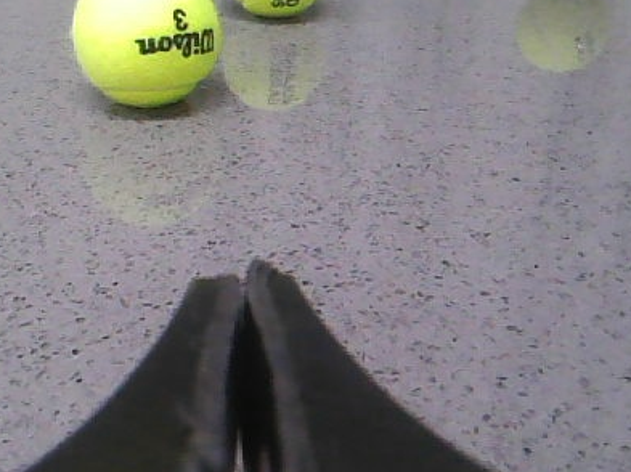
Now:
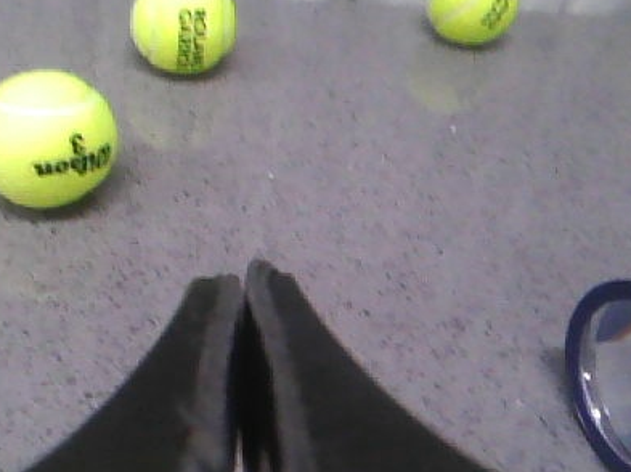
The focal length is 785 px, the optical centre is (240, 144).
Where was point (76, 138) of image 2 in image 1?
[178, 14]
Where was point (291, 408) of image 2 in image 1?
on the gripper
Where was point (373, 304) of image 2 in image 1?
[517, 170]
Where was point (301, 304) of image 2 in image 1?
on the gripper
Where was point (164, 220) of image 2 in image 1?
[273, 115]
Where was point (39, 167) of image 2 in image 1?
[142, 43]
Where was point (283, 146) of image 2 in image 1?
[392, 62]
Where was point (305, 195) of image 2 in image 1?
[423, 94]
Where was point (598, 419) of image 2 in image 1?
out of view
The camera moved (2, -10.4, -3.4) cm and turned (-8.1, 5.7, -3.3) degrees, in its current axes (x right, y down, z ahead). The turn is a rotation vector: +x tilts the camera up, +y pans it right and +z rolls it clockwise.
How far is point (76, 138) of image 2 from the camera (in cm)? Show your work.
In image 1: (178, 14)
Lens distortion: small
Without the rotation = (178, 14) rotated by (8.1, -5.7, 3.3) degrees = (106, -112)
Parallax in y = -112 - 138 = -250 px
Pixels from centre = -112 - 144 = -256 px
Depth = (focal length * move down - pixels from centre * move ahead) / parallax = (785 * (-10.4) - (-256) * (-3.4)) / (-250) = (-8164 - 870.4) / (-250) = -9034.4 / (-250) = 36.1 cm
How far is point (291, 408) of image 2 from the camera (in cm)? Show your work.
In image 1: it moves with the camera, so can't triangulate
Depth by eye: about 8.0 cm
